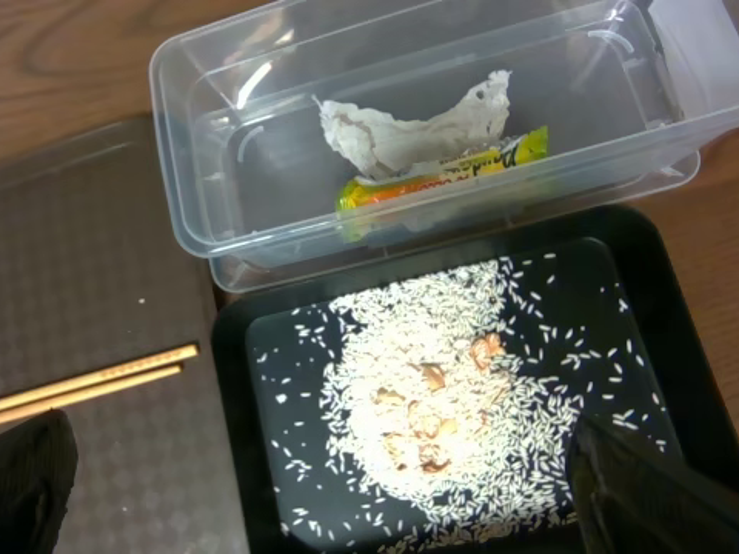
**Question:** In this image, is the white tissue less than 61 cm from the tips of the fingers?
a: No b: Yes
**Answer:** b: Yes

**Question:** In this image, is the black tray near x=607, y=236 less than 40 cm from the tips of the fingers?
a: Yes b: No
**Answer:** a: Yes

